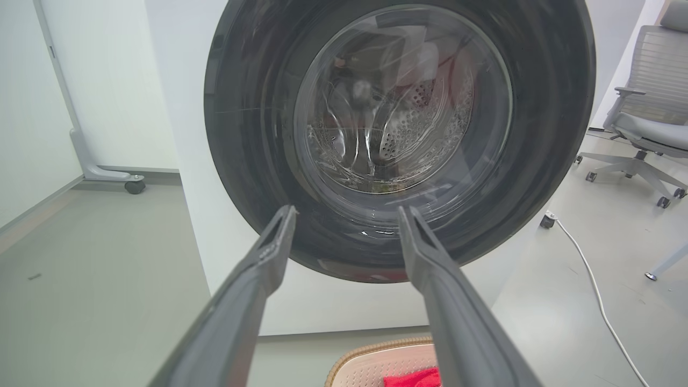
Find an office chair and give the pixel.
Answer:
(645, 117)

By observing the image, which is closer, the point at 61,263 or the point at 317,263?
the point at 317,263

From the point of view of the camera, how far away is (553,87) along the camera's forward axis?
12.44 inches

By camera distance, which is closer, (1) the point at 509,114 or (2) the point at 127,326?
(1) the point at 509,114

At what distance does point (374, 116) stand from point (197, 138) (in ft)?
0.774

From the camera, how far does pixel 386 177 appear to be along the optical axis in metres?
0.433

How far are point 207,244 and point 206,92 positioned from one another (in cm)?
23.3

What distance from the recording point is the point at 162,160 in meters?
1.045

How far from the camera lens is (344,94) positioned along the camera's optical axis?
13.80 inches

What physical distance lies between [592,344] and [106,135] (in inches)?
65.25

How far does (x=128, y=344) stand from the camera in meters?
0.534

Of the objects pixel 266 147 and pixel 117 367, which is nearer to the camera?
pixel 266 147

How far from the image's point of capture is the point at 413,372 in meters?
0.460

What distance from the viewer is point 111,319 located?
0.576m

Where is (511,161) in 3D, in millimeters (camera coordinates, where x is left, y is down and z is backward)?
(-243, -38, -377)

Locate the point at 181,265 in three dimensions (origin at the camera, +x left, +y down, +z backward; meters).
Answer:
(0.447, 0.216, -0.724)

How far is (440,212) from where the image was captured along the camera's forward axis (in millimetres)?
421

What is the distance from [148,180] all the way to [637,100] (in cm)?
243.5
